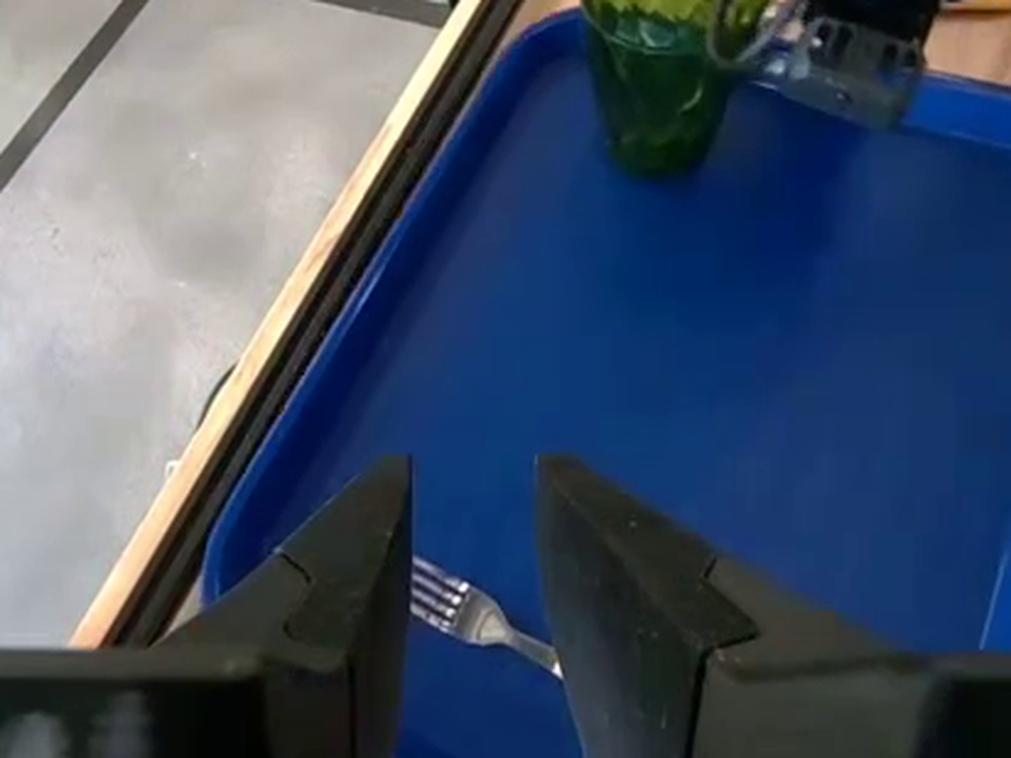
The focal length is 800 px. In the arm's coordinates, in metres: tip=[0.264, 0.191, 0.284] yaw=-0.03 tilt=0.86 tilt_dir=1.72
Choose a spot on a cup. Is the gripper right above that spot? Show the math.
Cup: pixel (661, 40)
Going straight down, the gripper lands at: (563, 692)
Offset right in the image ≈ 0.083 m
Offset up in the image ≈ 0.308 m
Image right, in the arm's axes = (cos(yaw), sin(yaw)) = (cos(-0.03), sin(-0.03)) = (1.000, -0.030)
Image up, in the arm's axes = (-sin(yaw), cos(yaw)) = (0.030, 1.000)
Move = offset right × image right + offset up × image up = 0.083 × (1.000, -0.030) + 0.308 × (0.030, 1.000) = (0.092, 0.306) m
Target = tip + move = (0.264, 0.191) + (0.092, 0.306) = (0.356, 0.497) m
Distance to move = √(0.092² + 0.306²) = 0.320 m
Lined up (within 0.02 m)? 0.320 ≥ 0.02, so no
